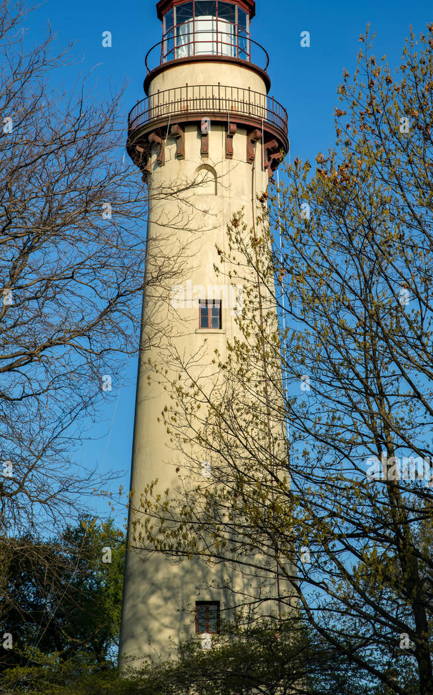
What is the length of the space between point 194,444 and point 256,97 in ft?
33.0

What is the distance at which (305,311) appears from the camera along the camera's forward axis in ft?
39.0

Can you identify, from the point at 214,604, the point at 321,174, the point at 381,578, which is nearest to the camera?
the point at 381,578

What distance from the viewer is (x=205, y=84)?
2286cm

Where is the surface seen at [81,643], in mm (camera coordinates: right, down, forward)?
(-4973, 10913, 31696)

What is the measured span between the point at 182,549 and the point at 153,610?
411cm

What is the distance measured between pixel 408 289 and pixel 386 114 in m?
2.63

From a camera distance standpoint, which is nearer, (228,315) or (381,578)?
(381,578)

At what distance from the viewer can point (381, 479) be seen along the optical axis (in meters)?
11.1

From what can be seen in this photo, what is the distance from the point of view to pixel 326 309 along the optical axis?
11774 millimetres

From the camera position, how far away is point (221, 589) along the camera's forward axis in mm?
18859

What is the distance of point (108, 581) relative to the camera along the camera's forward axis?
118 ft

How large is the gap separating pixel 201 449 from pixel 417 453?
8.72 metres

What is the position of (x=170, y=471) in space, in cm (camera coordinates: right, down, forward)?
(-107, 287, 1984)

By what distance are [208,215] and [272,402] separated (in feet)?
32.2

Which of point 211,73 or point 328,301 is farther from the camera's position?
point 211,73

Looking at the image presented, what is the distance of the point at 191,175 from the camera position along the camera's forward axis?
73.2ft

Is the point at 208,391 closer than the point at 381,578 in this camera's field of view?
No

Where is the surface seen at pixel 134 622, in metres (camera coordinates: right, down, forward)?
(-1.83, 6.14, 19.20)

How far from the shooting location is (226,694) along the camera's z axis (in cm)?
1384

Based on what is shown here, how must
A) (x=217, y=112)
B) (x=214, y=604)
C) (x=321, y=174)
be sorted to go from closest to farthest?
(x=321, y=174) < (x=214, y=604) < (x=217, y=112)

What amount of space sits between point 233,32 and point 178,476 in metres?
12.9

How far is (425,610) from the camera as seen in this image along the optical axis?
1232cm
